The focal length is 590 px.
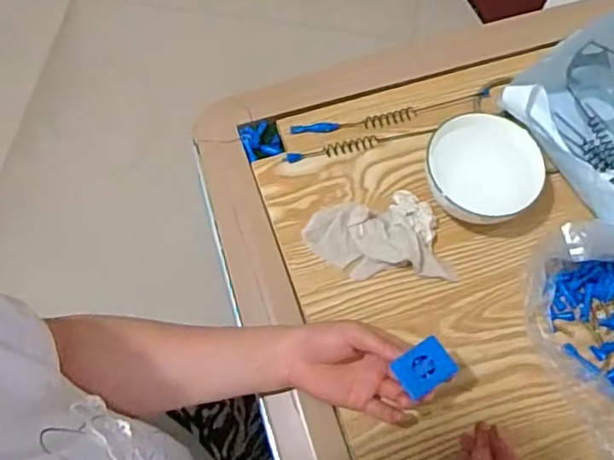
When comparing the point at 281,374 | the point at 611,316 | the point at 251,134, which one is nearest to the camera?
the point at 281,374

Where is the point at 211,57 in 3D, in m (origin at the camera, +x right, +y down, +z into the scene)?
(-0.286, -0.519, 1.769)

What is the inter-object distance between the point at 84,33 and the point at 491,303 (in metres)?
1.65

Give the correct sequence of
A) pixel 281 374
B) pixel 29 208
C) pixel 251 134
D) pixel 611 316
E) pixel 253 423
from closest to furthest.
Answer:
pixel 281 374 < pixel 611 316 < pixel 251 134 < pixel 253 423 < pixel 29 208

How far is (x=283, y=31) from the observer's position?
178.9cm

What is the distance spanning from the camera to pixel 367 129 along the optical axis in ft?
2.09

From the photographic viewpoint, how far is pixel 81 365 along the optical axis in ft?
1.53

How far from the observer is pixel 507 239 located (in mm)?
594

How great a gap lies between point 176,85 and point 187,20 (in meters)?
0.25

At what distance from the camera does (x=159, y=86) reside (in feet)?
5.67

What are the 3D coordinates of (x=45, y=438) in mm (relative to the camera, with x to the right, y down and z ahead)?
(-146, 117, 329)

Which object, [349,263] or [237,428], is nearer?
[349,263]

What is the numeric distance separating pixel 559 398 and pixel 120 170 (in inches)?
53.55

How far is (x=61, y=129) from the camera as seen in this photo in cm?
168.4

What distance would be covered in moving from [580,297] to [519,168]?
5.45 inches

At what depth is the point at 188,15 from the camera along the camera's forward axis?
6.024 ft

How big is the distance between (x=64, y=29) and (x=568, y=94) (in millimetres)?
1596

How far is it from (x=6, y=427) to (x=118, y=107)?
4.996 feet

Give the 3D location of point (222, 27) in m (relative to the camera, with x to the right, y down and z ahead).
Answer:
(-0.262, -0.625, 1.814)

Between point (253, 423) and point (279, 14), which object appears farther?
point (279, 14)

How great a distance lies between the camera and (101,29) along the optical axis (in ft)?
5.93

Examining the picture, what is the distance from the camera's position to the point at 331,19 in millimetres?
1782

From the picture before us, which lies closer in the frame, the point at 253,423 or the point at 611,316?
the point at 611,316
